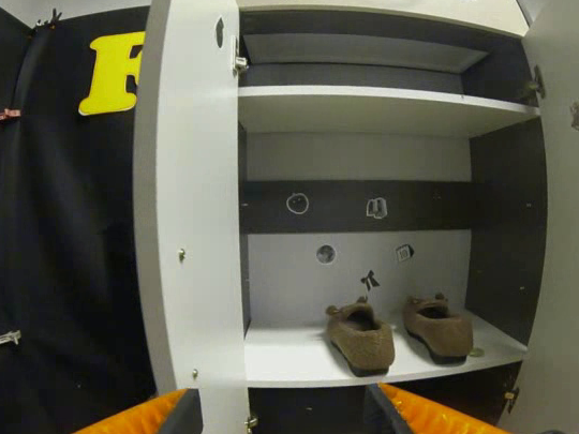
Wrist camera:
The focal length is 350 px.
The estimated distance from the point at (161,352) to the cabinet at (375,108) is 493 millimetres.
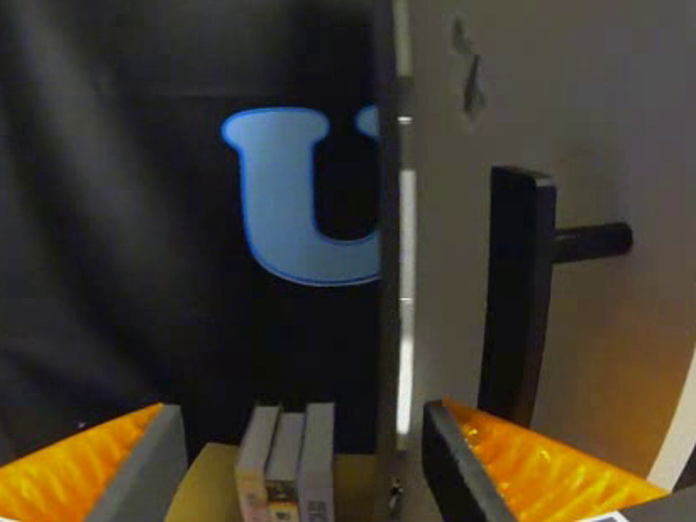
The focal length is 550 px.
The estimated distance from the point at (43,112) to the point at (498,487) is 911 millimetres.
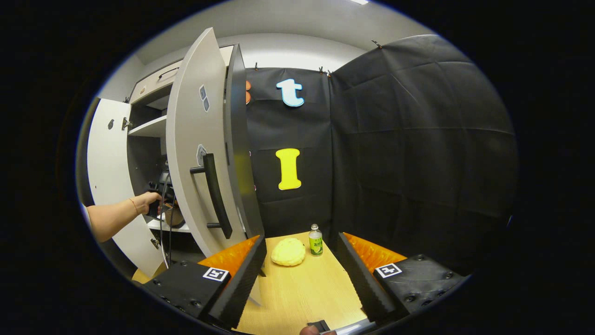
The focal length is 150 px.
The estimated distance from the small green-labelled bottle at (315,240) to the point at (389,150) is 644 millimetres.
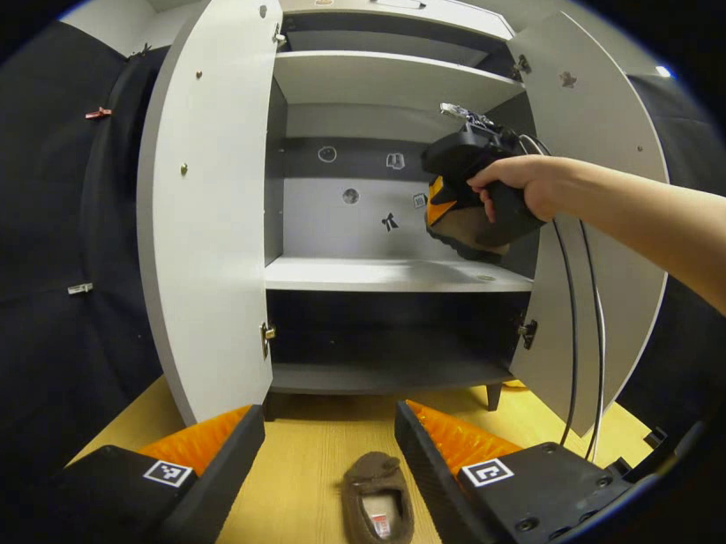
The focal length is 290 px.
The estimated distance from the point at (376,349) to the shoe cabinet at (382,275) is 212 millimetres.
